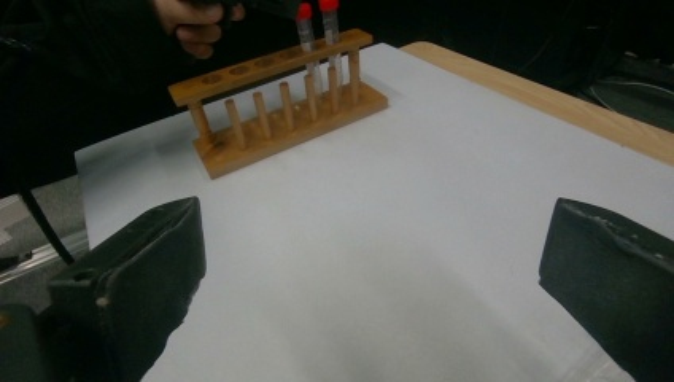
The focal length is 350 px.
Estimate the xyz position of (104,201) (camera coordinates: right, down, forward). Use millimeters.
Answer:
(-246, 11, 363)

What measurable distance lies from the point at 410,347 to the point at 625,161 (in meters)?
0.297

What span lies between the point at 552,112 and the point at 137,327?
51.9 centimetres

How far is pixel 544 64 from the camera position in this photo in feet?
4.513

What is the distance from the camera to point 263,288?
272 millimetres

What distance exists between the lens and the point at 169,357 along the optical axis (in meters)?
0.238

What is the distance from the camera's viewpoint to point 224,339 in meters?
0.245

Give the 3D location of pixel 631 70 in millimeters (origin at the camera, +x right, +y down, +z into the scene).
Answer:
(1421, -576, 1652)

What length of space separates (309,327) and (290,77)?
0.408 meters

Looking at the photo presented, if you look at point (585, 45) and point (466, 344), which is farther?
point (585, 45)

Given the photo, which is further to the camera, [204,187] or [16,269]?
[16,269]

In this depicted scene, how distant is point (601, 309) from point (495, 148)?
33.3 cm

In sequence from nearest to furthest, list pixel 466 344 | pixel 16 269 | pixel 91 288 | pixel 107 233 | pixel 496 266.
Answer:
pixel 91 288
pixel 466 344
pixel 496 266
pixel 107 233
pixel 16 269

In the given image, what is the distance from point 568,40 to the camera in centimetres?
131.7

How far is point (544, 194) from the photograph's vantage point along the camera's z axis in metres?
0.321

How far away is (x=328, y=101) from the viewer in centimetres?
44.7

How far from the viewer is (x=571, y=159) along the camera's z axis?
35.2 centimetres
